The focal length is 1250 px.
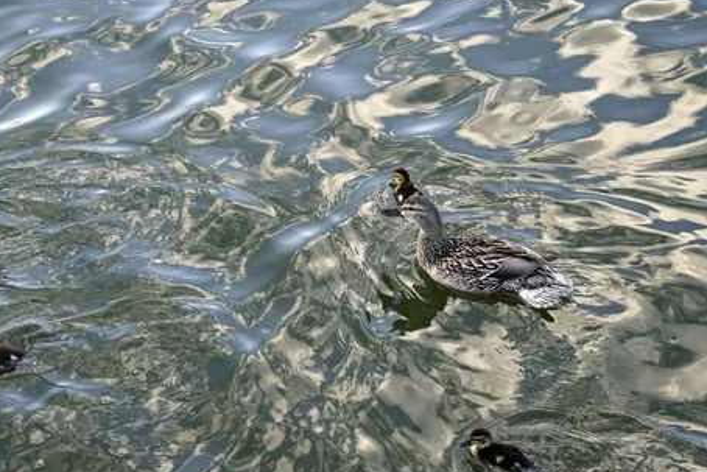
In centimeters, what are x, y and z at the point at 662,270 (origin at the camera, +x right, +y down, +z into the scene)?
(171, 19, 695)

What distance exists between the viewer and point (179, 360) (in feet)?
21.5

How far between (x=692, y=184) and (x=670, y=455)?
8.79 ft

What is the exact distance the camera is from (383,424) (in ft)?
20.0

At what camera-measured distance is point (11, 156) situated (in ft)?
29.1

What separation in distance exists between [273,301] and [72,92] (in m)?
3.57

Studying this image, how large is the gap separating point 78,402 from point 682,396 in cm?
299

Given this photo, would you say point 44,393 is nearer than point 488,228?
Yes

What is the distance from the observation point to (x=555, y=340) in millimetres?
6566

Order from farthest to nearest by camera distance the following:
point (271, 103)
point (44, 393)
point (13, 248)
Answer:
1. point (271, 103)
2. point (13, 248)
3. point (44, 393)

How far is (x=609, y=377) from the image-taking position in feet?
20.3

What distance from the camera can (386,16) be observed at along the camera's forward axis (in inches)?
420

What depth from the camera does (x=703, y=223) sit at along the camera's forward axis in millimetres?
7400

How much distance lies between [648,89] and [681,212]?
1.81 m

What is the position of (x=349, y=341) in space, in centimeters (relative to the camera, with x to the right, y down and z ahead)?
(-2, 57, 676)

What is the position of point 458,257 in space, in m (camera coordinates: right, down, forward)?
(0.61, 0.13, 7.33)

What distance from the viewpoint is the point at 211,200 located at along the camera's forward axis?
8151 mm

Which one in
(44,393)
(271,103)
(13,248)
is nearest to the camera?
(44,393)

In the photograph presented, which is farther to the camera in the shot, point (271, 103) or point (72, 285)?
point (271, 103)

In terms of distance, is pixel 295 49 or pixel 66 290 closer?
pixel 66 290

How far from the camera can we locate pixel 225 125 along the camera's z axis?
9238 mm

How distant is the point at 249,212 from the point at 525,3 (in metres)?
3.73

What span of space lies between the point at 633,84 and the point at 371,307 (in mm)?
3218
